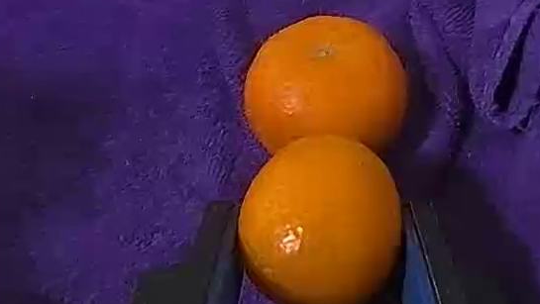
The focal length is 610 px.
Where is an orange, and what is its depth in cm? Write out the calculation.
Pixel: (321, 210)
Opposite edges: (238, 225), (400, 225)
Apparent span = 400 - 238 = 162 px
Physical span ~ 2.9 cm
Depth = focal length * physical span / apparent span = 610 * 2.9 / 162 = 10.9 cm
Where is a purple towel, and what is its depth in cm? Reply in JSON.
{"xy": [30, 22], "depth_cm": 19.8}
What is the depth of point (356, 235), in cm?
10.2
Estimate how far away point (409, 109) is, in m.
0.158
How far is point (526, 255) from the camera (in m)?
0.114
